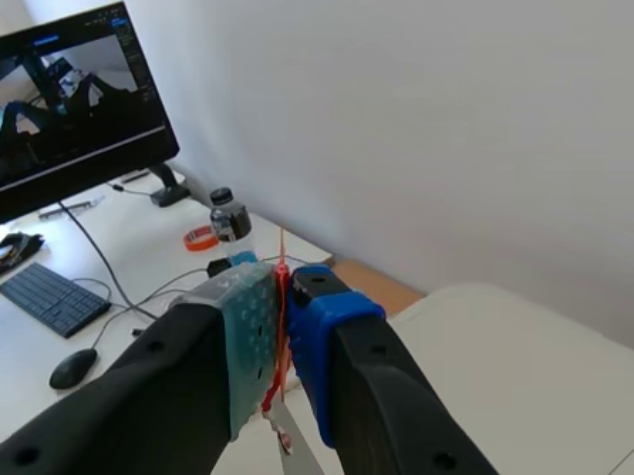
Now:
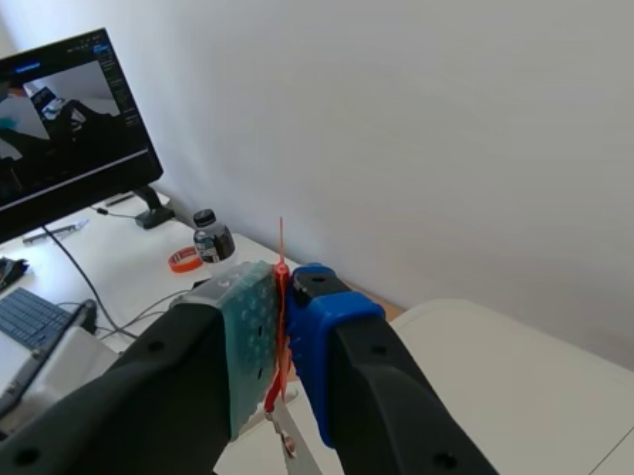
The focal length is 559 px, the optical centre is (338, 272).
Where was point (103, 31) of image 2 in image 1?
[121, 5]
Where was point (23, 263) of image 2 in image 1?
[39, 238]
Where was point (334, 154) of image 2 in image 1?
[355, 133]
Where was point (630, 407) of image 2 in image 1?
out of view
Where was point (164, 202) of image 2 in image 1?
[179, 180]
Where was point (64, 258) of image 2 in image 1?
[80, 234]
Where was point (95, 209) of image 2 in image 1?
[111, 186]
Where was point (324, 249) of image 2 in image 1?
[342, 230]
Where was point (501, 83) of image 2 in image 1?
[532, 61]
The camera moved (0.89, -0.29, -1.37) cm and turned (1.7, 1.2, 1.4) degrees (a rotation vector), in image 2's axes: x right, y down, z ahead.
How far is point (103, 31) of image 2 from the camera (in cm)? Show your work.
Match in image 1: (121, 5)
Lens distortion: small
Corrected for the turn = (121, 5) rotated by (-1.7, -1.2, -1.4) degrees = (104, 28)
Disparity in y = 28 - 31 = -3 px, too small to triangulate
Depth by eye ≈ 125.5 cm
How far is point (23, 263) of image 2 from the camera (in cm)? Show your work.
Match in image 1: (39, 238)
Lens distortion: small
Corrected for the turn = (39, 238) rotated by (-1.7, -1.2, -1.4) degrees = (24, 262)
Disparity in x = 24 - 23 = 1 px, too small to triangulate
Depth by eye ≈ 153.0 cm
